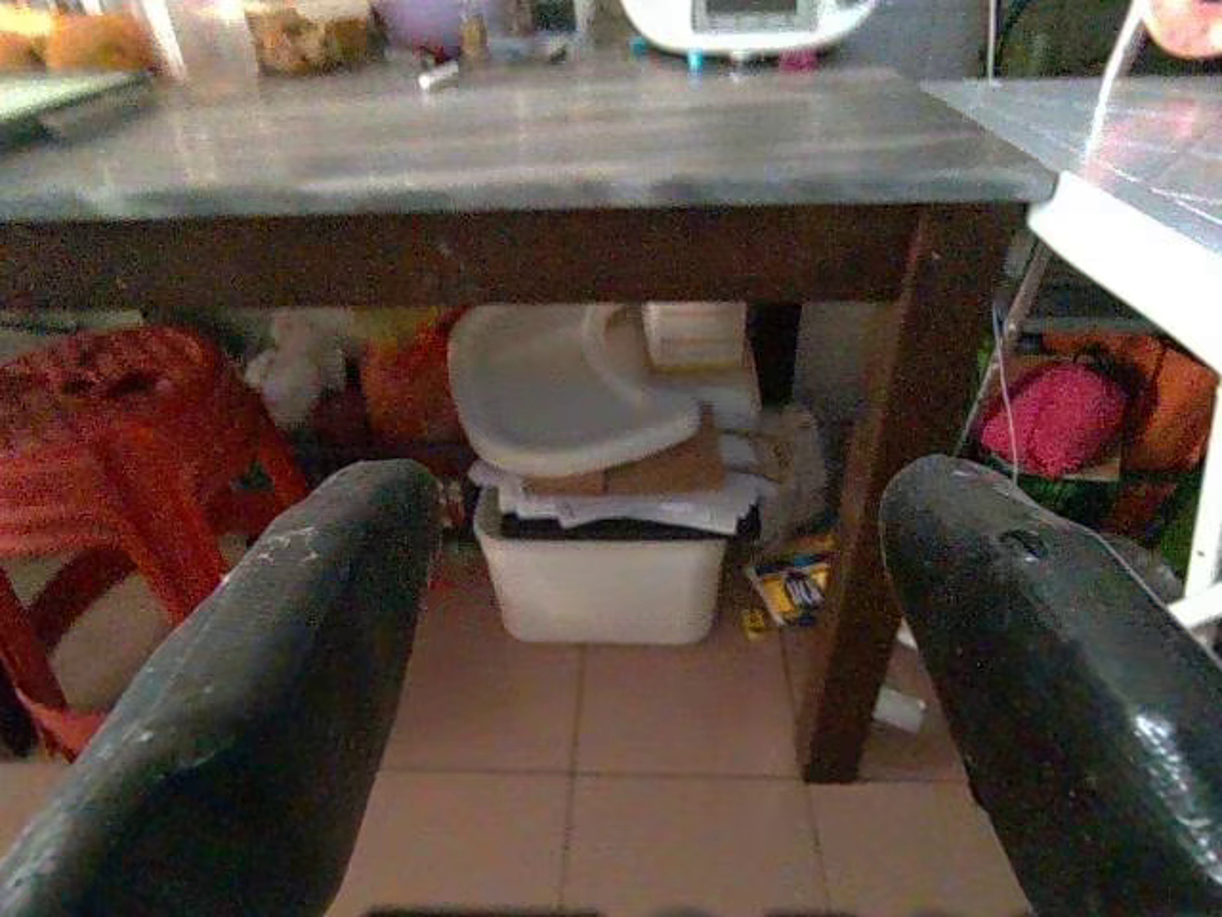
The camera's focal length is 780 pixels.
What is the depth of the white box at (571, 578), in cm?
101.9
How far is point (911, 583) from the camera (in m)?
0.092
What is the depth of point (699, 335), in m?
1.062
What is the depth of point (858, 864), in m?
0.833
